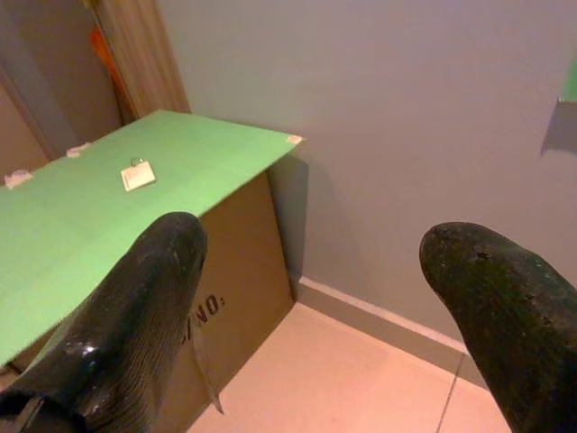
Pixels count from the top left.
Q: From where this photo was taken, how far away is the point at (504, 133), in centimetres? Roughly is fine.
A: 48cm
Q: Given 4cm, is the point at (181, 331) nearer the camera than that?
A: no
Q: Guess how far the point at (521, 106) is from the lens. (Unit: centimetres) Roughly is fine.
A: 45cm
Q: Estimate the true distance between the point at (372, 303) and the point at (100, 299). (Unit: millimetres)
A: 858mm
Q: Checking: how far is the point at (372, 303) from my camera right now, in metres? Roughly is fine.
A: 0.86m
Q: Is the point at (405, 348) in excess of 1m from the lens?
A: no
